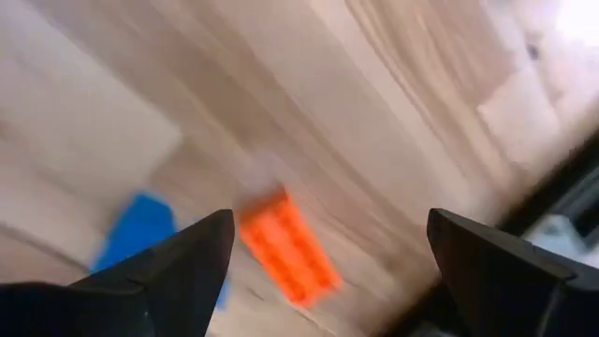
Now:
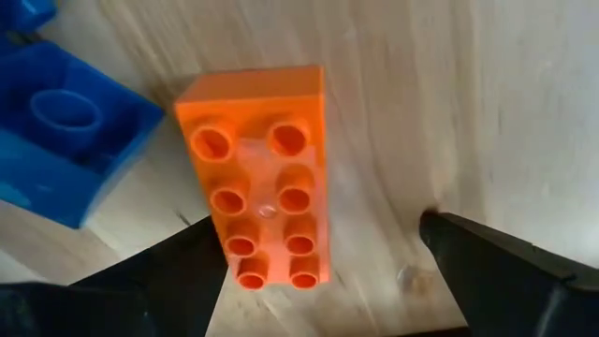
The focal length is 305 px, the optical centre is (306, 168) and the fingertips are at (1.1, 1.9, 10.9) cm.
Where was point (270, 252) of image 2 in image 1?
[302, 281]
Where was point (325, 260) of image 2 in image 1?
[333, 274]
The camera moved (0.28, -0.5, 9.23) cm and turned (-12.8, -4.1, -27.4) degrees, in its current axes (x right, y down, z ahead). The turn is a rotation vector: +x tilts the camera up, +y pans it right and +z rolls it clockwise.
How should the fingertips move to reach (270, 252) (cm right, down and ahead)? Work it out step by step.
Match in image 1: (302, 281)
Lens distortion: small
With the camera's turn undone = (302, 281) rotated by (12.8, 4.1, 27.4) degrees = (290, 202)
Disparity in y = 202 - 252 = -50 px
Pixels from centre = 202 - 168 = 34 px
Depth = (focal length * move down - pixels from centre * move ahead) / disparity = (305 * (-0.5) - 34 * 9.23) / (-50) = (-152.5 - 313.82) / (-50) = -466.32 / (-50) = 9.3 cm
Right of the camera = (x - centre x) * depth / focal length = (270 - 306) * 9.3 / 305 = -1.1 cm
Down from the camera = (y - centre y) * depth / focal length = (252 - 168) * 9.3 / 305 = 2.6 cm
Offset = (right, down, depth) - fingertips = (-1.1, 2.6, 9.3) - (1.1, 1.9, 10.9) = (-2.2, 0.7, -1.6) cm
Is that point where the fingertips would close? maybe
